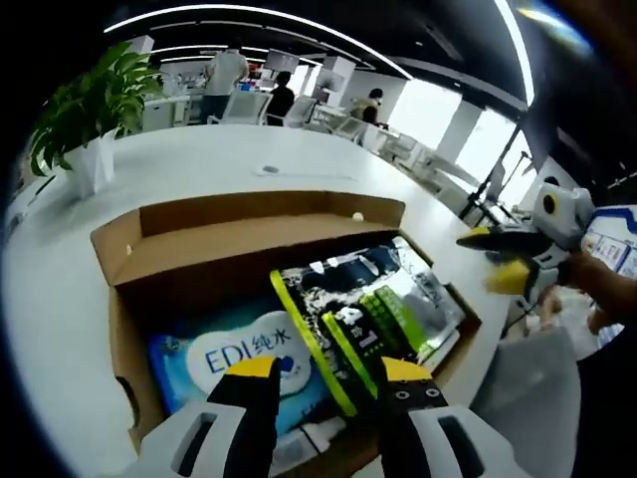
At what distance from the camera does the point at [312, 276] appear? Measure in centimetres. About 17.0 centimeters
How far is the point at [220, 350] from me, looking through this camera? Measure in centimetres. About 13.9 centimeters
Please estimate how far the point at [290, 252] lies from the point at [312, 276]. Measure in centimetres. About 2.6 centimeters
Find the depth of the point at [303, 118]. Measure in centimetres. About 234.5 centimeters
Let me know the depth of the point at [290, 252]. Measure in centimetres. About 16.9 centimeters
